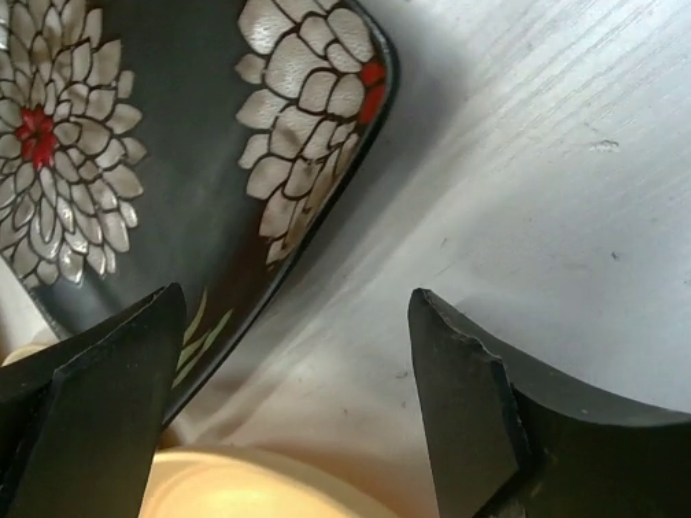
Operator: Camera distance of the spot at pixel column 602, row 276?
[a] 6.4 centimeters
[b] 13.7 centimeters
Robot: [b] 13.7 centimeters
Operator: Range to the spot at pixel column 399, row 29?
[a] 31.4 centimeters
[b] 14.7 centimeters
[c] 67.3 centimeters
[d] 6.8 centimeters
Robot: [b] 14.7 centimeters
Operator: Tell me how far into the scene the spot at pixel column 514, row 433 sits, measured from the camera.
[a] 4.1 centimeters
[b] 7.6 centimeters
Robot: [b] 7.6 centimeters
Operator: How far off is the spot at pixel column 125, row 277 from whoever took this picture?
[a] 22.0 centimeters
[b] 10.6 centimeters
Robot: [a] 22.0 centimeters
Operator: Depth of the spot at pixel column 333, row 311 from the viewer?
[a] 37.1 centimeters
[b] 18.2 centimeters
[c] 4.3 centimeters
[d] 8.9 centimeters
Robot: [b] 18.2 centimeters
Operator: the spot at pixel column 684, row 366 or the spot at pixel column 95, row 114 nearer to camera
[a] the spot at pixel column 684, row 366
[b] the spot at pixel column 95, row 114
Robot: [a] the spot at pixel column 684, row 366
